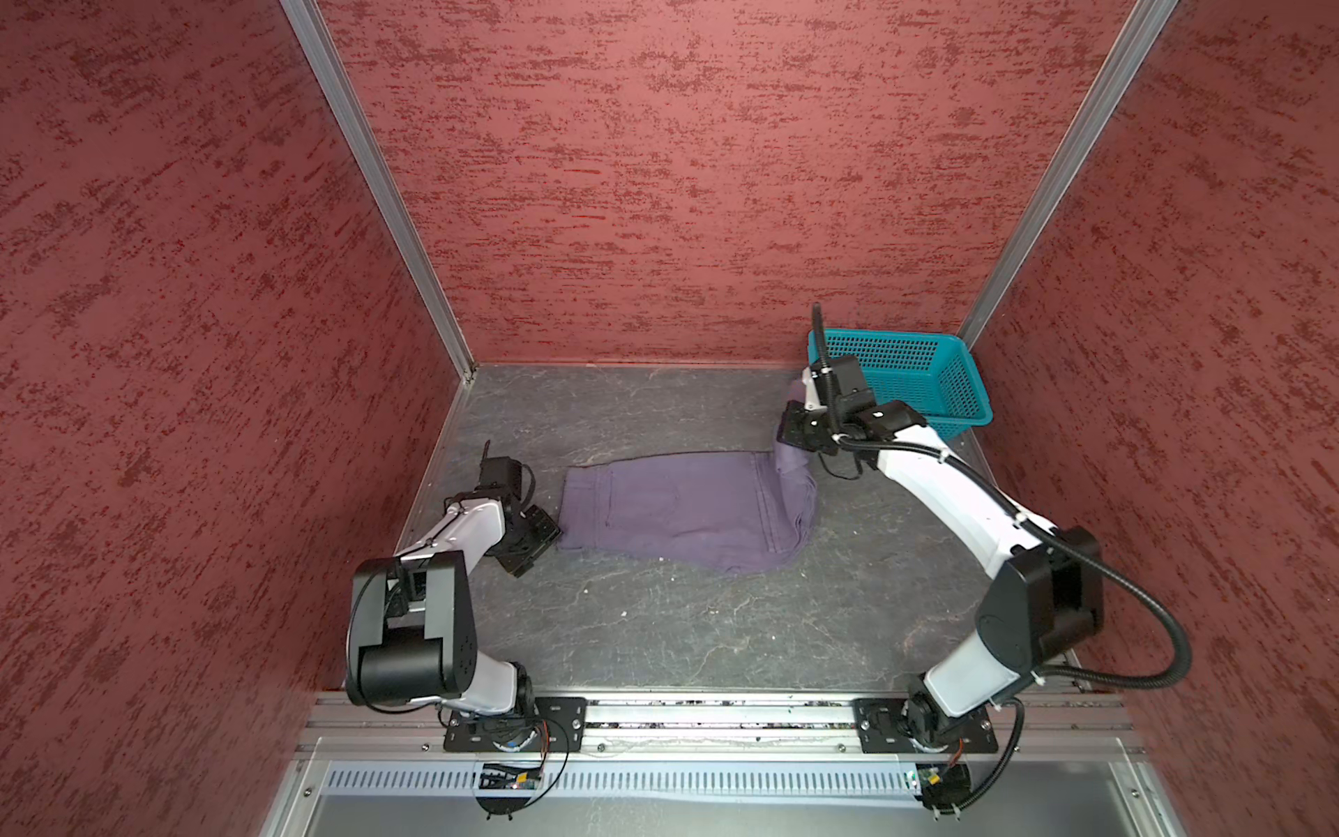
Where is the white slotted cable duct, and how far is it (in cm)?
(336, 783), 71.0 cm
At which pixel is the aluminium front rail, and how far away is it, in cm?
(694, 734), 75.1 cm
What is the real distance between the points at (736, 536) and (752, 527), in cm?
3.3
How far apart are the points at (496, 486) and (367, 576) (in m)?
0.295
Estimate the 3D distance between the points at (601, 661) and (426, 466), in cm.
59.6
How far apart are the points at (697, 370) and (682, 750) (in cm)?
78.9
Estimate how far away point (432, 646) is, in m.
0.444
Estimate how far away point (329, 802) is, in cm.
71.1
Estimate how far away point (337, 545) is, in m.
0.820
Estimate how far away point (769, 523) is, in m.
0.962
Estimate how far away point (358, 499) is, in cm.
86.9
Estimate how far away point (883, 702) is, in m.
0.771
